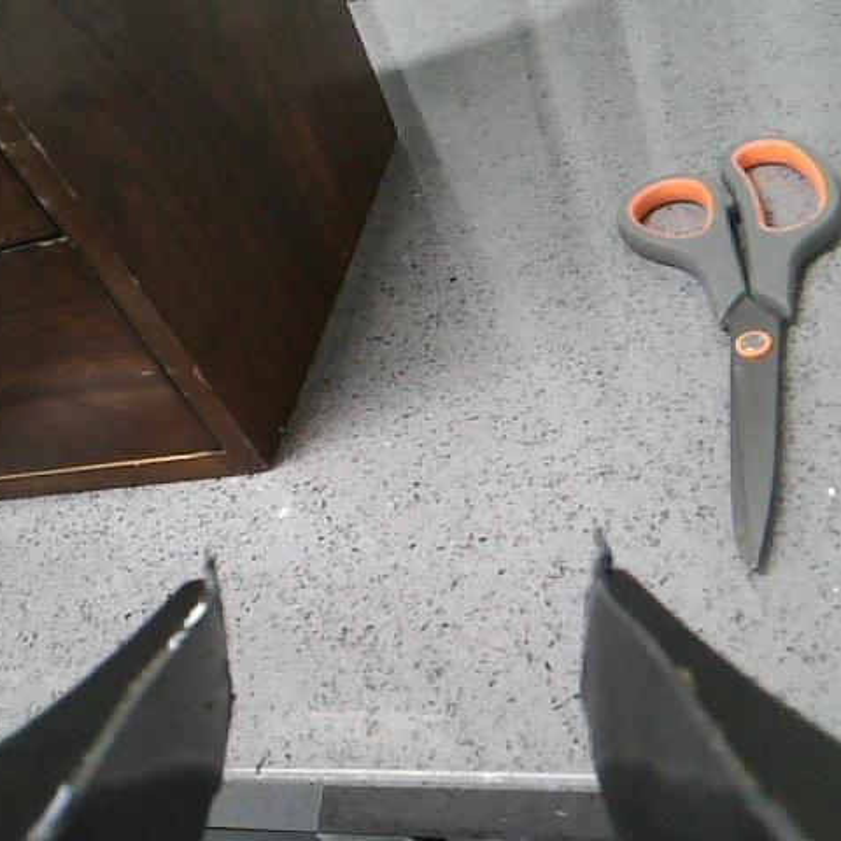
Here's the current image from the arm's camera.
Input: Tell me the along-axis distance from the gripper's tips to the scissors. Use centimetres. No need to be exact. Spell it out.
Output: nineteen centimetres
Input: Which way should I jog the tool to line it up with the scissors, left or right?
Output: right
